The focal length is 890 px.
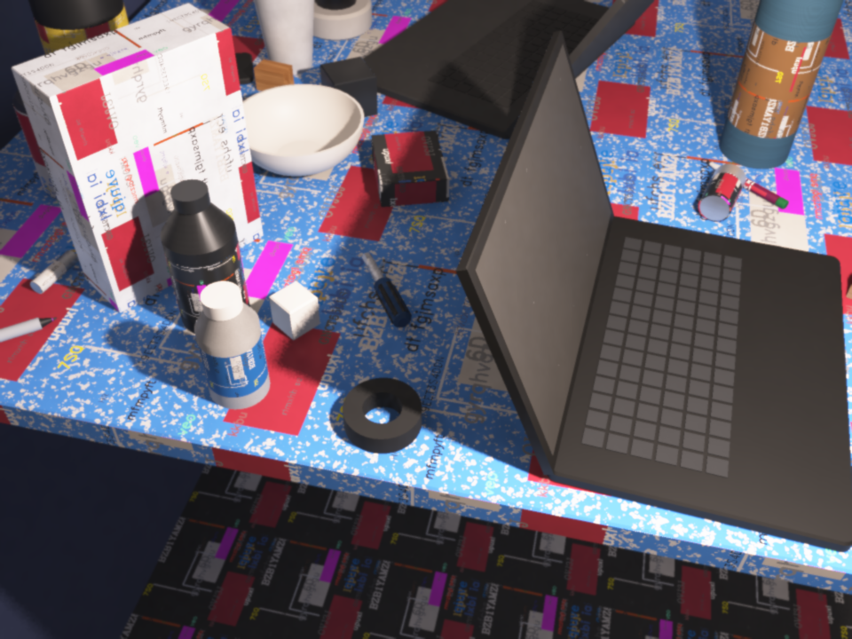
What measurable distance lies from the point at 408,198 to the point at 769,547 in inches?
18.94

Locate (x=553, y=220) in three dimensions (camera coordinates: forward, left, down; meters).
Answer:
(0.716, -0.103, -0.080)

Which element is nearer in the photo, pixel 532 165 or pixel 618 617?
pixel 532 165

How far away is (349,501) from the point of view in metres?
1.761

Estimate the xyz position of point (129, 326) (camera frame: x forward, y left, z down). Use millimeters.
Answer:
(795, 266, 6)

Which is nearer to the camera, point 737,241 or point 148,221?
point 148,221

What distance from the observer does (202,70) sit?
732mm

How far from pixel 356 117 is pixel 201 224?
31.5 cm

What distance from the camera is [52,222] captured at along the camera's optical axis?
35.37 inches

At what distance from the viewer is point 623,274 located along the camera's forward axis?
32.75 inches

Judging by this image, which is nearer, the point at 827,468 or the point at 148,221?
the point at 827,468

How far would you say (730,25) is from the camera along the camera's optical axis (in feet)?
3.987

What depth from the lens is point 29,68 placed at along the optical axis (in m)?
0.679

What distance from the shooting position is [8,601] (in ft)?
3.928

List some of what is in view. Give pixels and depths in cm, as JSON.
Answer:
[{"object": "screwdriver", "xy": [388, 295], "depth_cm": 80.1}, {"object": "cube", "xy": [352, 82], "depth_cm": 100.3}]

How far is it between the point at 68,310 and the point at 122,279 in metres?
0.066

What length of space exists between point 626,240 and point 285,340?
34.4 centimetres

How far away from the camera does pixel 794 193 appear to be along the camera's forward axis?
94.4 cm
